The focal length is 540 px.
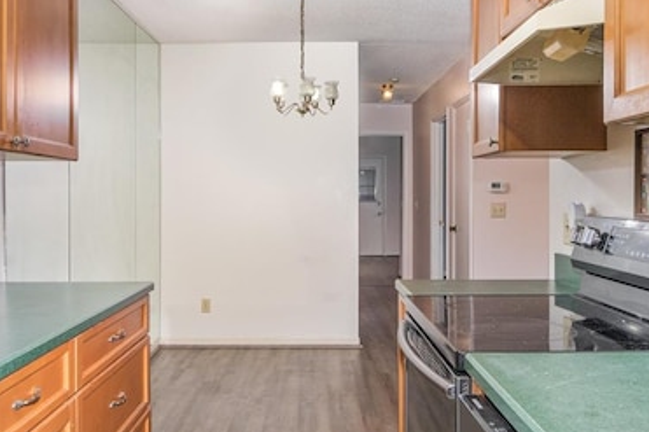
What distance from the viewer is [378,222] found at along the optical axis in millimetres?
11183

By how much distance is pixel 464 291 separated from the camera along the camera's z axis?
199 cm

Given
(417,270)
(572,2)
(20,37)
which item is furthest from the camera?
(417,270)

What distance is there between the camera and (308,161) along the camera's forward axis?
14.2 ft

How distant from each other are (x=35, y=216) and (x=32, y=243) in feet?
0.45

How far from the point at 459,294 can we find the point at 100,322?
1.19 m

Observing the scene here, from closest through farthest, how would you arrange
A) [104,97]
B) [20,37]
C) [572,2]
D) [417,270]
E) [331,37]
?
[572,2], [20,37], [104,97], [331,37], [417,270]

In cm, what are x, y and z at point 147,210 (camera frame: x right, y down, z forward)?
(-133, -4, 403)

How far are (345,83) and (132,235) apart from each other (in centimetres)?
199

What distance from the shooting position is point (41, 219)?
2530 mm

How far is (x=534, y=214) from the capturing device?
4681 millimetres

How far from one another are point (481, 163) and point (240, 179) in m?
2.02

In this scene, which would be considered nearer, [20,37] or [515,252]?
[20,37]

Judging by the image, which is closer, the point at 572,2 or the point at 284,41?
the point at 572,2

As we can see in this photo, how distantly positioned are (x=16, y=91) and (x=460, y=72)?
160 inches

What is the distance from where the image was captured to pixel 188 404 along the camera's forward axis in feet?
10.3

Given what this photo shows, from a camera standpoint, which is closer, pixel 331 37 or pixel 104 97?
pixel 104 97

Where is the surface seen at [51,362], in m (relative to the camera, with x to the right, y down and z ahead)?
(-0.68, 0.37, 1.33)

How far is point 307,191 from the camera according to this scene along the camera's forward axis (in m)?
4.33

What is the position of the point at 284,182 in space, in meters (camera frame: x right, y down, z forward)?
(-0.33, -0.26, 4.32)

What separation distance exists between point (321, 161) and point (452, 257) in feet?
6.19

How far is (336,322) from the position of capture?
172 inches

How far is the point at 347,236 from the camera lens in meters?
4.35
